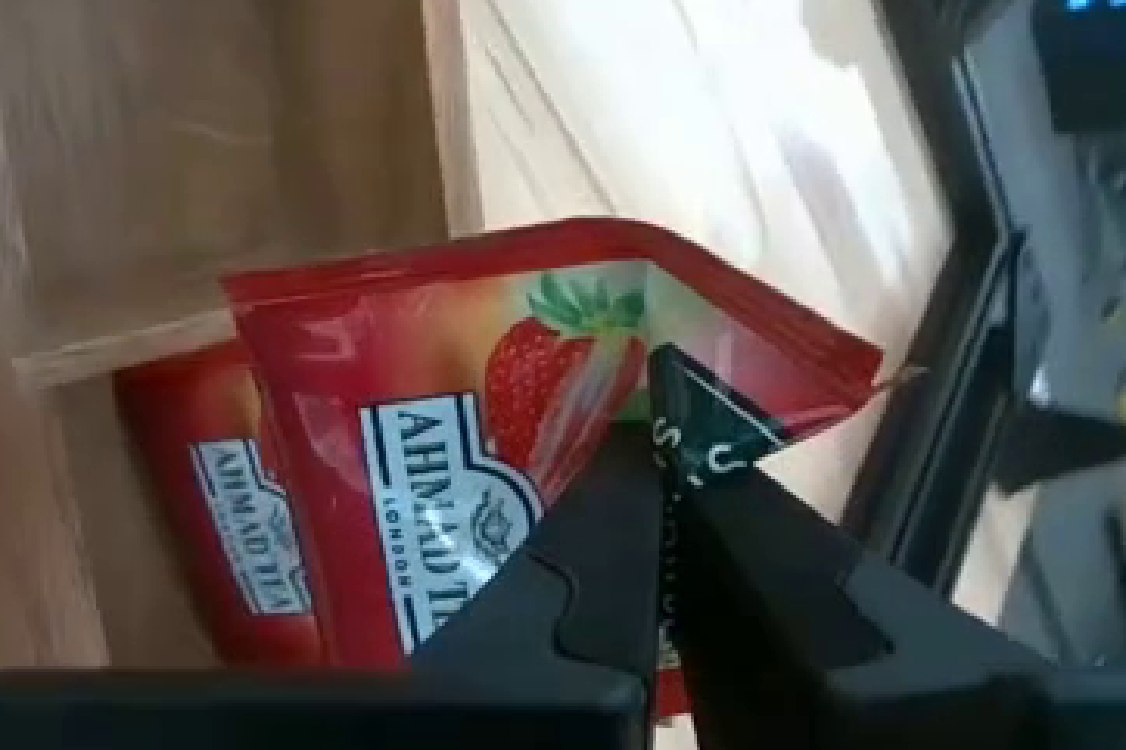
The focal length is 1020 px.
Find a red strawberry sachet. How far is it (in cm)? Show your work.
Position in the image: (458, 356)
Edges: (284, 480), (833, 329)
Size in the image = sqrt((833 - 284)**2 + (480 - 329)**2) = 569 px
Physical size ~ 5.6 cm
Distance from the camera = focal length * physical size / size in the image = 1020 * 5.6 / 569 = 10.0 cm
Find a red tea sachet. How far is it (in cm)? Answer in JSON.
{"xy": [191, 403], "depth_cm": 14.9}
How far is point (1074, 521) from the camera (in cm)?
357.2
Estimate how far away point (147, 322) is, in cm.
12.6
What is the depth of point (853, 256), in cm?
37.6
